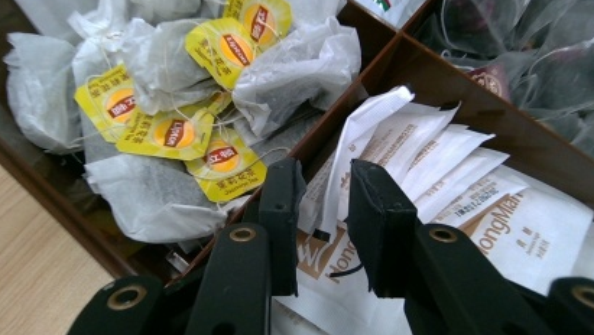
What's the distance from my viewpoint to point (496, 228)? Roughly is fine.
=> ~0.11 m
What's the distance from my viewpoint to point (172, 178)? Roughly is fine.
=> ~0.11 m
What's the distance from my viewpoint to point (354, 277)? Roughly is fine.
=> ~0.12 m
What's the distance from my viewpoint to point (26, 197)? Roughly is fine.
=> ~0.15 m
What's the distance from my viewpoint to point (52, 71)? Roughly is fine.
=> ~0.13 m
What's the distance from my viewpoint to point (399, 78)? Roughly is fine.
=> ~0.14 m
